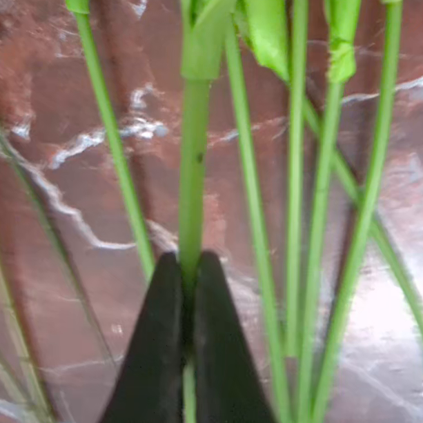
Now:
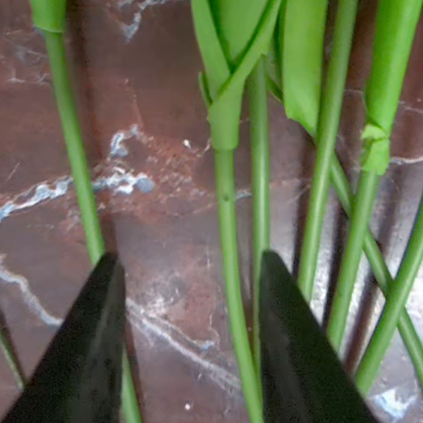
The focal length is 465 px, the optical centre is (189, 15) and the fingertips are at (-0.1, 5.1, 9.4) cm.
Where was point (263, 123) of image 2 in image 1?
[239, 75]
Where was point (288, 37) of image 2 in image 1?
out of view
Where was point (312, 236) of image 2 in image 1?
[292, 163]
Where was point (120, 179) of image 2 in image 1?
[142, 127]
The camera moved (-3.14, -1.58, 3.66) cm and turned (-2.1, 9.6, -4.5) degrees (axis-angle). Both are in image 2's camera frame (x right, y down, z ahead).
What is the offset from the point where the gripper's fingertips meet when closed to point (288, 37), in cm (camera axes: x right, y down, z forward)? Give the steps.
Match in image 1: out of view, so can't triangulate
Depth ≈ 12.2 cm
Right of the camera = (x - centre x) * depth / focal length = (288 - 189) * 12.2 / 465 = 2.6 cm
Down from the camera = (y - centre y) * depth / focal length = (37 - 15) * 12.2 / 465 = 0.6 cm
From the fingertips = (right, down, depth) - fingertips = (2.6, 0.6, 12.2) - (-0.1, 5.1, 9.4) = (2.7, -4.5, 2.8) cm
Between the fingers? no
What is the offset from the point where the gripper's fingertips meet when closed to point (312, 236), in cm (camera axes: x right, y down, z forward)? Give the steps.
Match in image 1: (292, 163)
Lens distortion: small
Corrected for the turn = (292, 163) rotated by (2.1, -9.6, 4.5) degrees = (201, 146)
Shift in x = 201 - 312 = -111 px
Pixels from centre = 201 - 189 = 12 px
Depth = (focal length * move right - pixels from centre * move ahead) / shift = (465 * (-3.14) - 12 * 3.66) / (-111) = (-1460.1 - 43.92) / (-111) = -1504.02 / (-111) = 13.5 cm
Right of the camera ≈ 3.6 cm
Down from the camera ≈ 6.0 cm
From the fingertips = (right, down, depth) - fingertips = (3.6, 6.0, 13.5) - (-0.1, 5.1, 9.4) = (3.7, 0.9, 4.1) cm
Between the fingers? no
